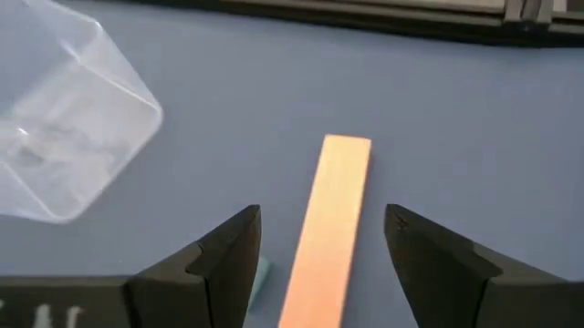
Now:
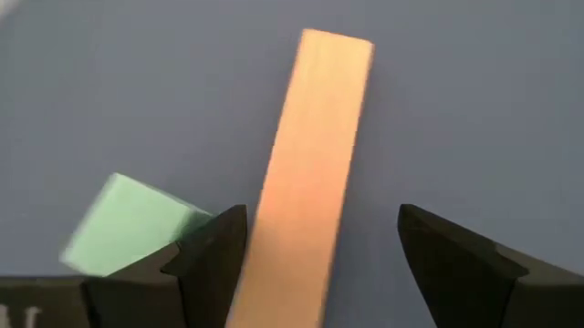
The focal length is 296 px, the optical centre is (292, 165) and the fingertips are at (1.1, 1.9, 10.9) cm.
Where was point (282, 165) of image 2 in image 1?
[309, 228]
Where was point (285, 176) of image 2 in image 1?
[311, 235]
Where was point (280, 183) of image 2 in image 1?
[310, 239]
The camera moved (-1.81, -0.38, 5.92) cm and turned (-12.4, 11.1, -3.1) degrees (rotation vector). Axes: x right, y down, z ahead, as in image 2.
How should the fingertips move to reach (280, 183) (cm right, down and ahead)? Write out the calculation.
Match in image 1: (310, 239)
Lens distortion: small
With the camera's turn undone = (310, 239) rotated by (12.4, -11.1, 3.1) degrees = (250, 173)
Disparity in x = 250 - 280 = -30 px
Pixels from centre = 250 - 292 = -42 px
Depth = (focal length * move right - pixels from centre * move ahead) / disparity = (296 * (-1.81) - (-42) * 5.92) / (-30) = (-535.76 - (-248.64)) / (-30) = -287.12 / (-30) = 9.6 cm
Right of the camera = (x - centre x) * depth / focal length = (280 - 292) * 9.6 / 296 = -0.4 cm
Down from the camera = (y - centre y) * depth / focal length = (183 - 165) * 9.6 / 296 = 0.6 cm
Offset = (right, down, depth) - fingertips = (-0.4, 0.6, 9.6) - (1.1, 1.9, 10.9) = (-1.5, -1.3, -1.3) cm
Between the fingers? maybe
